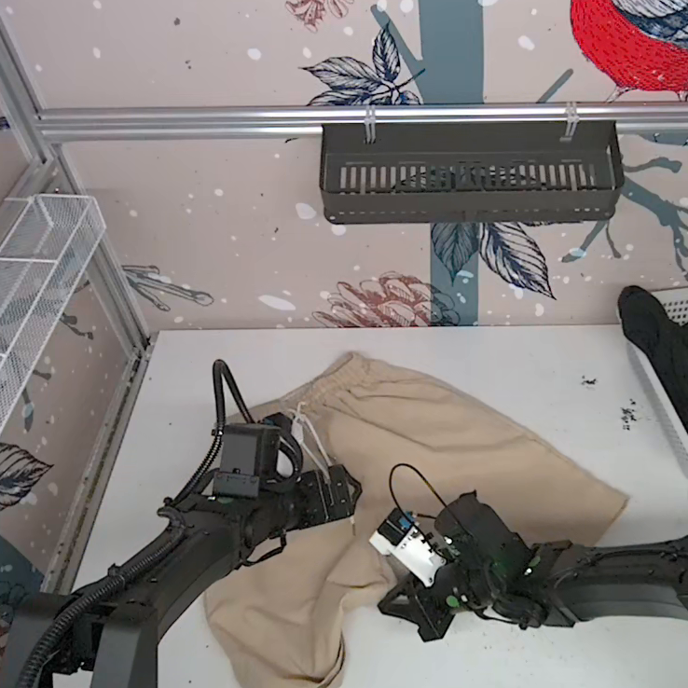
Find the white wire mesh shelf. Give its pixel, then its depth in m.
(8, 287), 0.859 m
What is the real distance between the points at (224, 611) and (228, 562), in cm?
28.5
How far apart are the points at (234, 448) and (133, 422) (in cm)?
47.7
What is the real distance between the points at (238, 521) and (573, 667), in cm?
47.9
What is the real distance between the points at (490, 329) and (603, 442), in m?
0.314
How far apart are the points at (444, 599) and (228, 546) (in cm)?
27.2
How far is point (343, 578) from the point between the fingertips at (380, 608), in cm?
6.2
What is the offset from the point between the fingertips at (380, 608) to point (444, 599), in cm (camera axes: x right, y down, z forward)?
7.9, -3.6, -8.2
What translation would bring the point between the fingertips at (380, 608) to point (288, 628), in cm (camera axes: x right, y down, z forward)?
-11.9, 2.8, 0.6
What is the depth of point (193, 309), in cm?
122.5
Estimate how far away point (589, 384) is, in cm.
115.4
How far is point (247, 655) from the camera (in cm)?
83.6
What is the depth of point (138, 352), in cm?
125.8
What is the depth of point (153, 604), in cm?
48.8
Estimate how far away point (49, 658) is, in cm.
44.7
